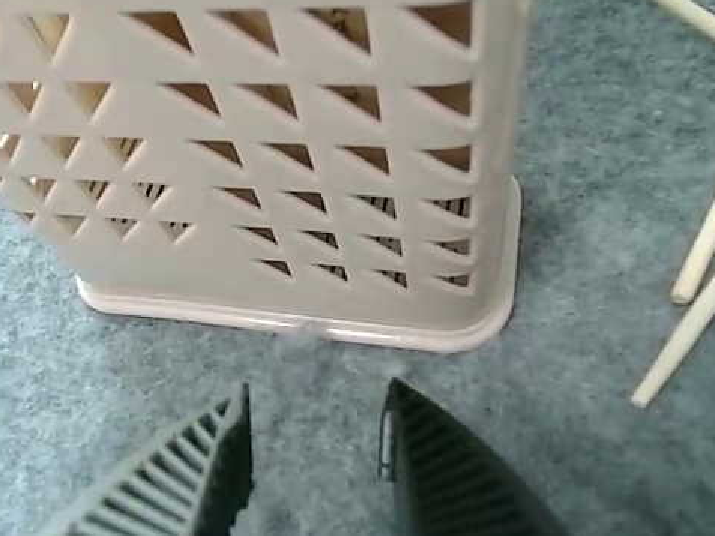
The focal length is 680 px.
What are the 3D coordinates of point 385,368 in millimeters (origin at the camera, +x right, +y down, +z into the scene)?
(8, 29, 196)

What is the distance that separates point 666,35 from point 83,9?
0.207 metres

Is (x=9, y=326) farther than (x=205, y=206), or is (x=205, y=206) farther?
(x=9, y=326)

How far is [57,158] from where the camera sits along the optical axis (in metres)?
0.153

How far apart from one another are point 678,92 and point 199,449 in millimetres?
203

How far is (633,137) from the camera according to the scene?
226 millimetres

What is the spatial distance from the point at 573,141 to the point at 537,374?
0.084m

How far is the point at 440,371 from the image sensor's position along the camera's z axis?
19.3 cm

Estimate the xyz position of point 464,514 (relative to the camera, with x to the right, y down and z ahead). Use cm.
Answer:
(1.4, 3.3, 9.2)

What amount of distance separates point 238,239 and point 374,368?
0.188ft

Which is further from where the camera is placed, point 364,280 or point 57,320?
point 57,320

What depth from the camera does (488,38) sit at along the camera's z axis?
108mm

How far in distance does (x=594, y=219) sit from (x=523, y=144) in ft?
0.120

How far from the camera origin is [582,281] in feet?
0.661

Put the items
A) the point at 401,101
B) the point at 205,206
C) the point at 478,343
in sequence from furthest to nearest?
the point at 478,343
the point at 205,206
the point at 401,101

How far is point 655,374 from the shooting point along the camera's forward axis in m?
0.182

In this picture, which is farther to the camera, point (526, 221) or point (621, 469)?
point (526, 221)

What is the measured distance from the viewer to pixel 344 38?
110 millimetres

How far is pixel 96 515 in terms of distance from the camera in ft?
0.291

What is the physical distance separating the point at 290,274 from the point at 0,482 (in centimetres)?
10.9

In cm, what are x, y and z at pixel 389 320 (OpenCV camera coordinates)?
(0.9, 1.5, 19.3)

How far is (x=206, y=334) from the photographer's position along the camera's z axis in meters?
0.211

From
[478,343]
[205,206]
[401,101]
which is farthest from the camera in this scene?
[478,343]
